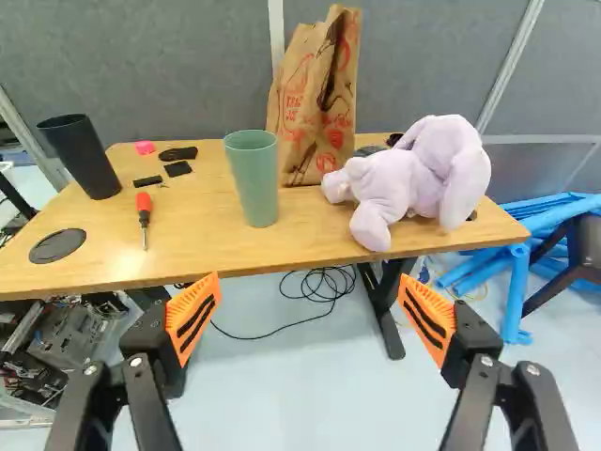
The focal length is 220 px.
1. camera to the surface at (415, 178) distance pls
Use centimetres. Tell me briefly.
Measured from the camera, the surface at (415, 178) is 41.5 cm away.
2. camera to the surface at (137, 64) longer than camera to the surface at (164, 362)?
Yes
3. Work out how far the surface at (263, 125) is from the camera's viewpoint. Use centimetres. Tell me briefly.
The surface at (263, 125) appears at a camera distance of 83.7 cm.
